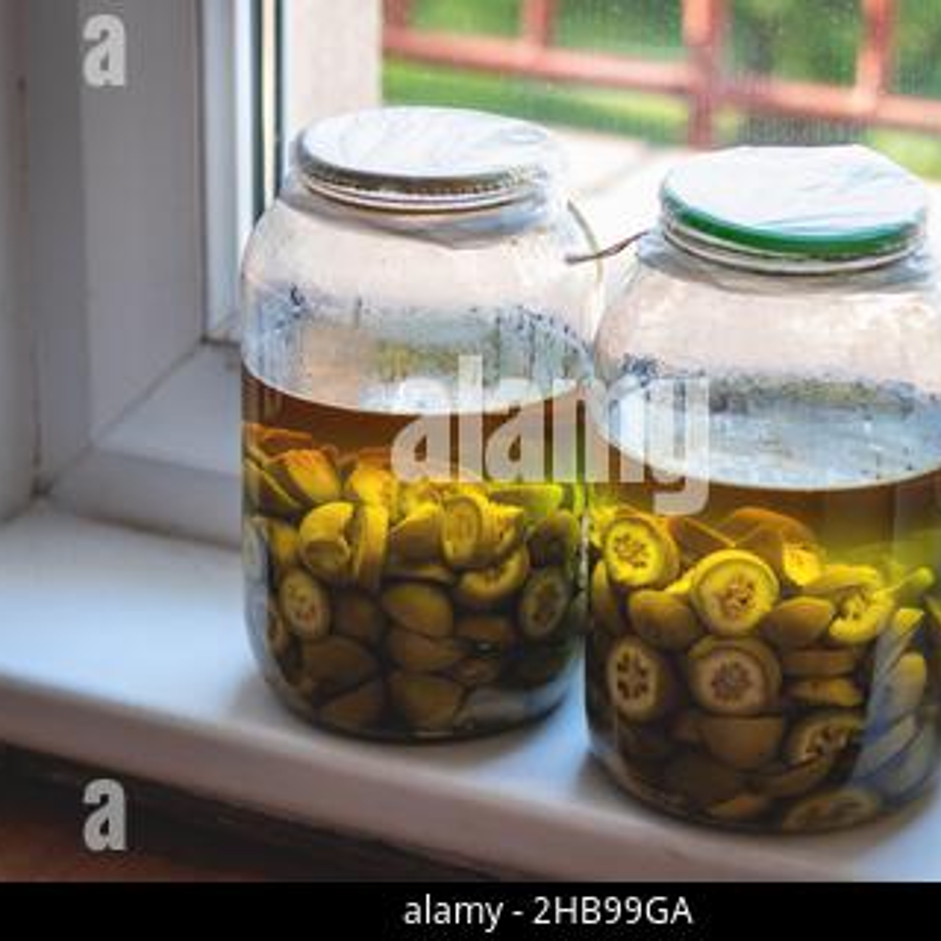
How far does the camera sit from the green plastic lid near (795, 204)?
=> 147.5 cm from the camera.
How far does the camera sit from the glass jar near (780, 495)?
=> 147.8 cm from the camera.
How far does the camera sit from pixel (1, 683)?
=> 164.5 cm from the camera.
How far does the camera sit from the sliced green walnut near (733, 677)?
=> 148.2 cm from the camera.
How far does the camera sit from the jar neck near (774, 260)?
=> 145.9 cm from the camera.
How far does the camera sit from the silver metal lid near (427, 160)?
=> 152.9 cm from the camera.
